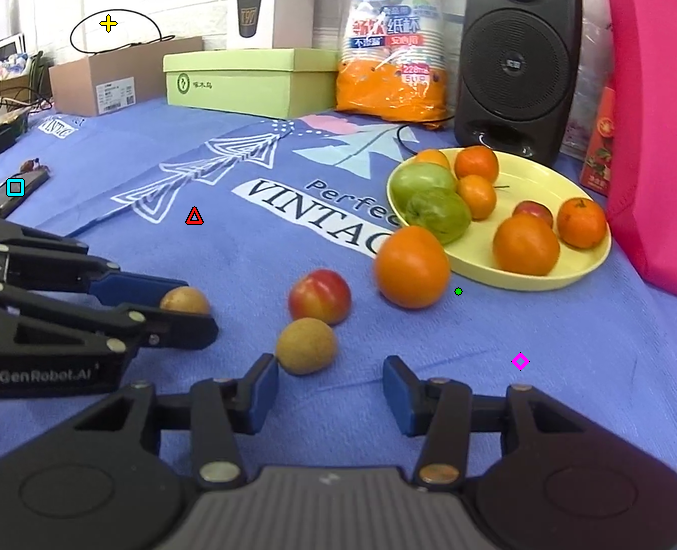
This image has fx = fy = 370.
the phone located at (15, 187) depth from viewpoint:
30 cm.
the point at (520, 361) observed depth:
17 cm.
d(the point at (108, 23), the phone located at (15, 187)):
84 cm.
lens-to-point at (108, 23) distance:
76 cm.
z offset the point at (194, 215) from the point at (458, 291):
5 cm.
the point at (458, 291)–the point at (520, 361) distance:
6 cm.
